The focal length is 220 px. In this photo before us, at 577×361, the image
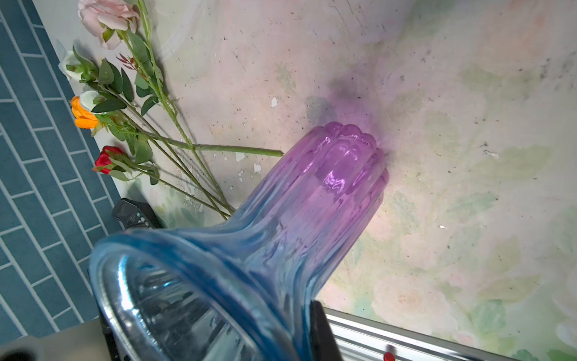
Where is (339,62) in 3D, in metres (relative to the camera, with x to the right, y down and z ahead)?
(0.053, -0.114, 0.229)

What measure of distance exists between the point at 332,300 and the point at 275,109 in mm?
279

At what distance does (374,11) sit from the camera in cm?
20.0

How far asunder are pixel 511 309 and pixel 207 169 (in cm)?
43.2

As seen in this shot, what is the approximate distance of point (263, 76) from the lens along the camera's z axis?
0.28 m

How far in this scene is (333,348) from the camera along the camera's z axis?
0.07m

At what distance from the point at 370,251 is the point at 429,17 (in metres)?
0.23

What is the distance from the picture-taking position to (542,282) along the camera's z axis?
0.653ft

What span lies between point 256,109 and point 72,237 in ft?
2.04

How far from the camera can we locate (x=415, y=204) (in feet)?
0.77

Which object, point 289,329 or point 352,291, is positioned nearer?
point 289,329

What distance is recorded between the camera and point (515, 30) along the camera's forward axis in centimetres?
16.1

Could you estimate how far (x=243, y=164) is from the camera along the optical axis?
1.118 feet

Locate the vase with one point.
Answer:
(283, 237)

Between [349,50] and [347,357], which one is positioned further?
[347,357]

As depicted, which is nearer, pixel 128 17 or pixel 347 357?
pixel 128 17

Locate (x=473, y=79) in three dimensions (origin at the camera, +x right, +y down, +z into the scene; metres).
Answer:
(0.155, -0.079, 0.181)

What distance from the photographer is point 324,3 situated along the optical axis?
8.60 inches
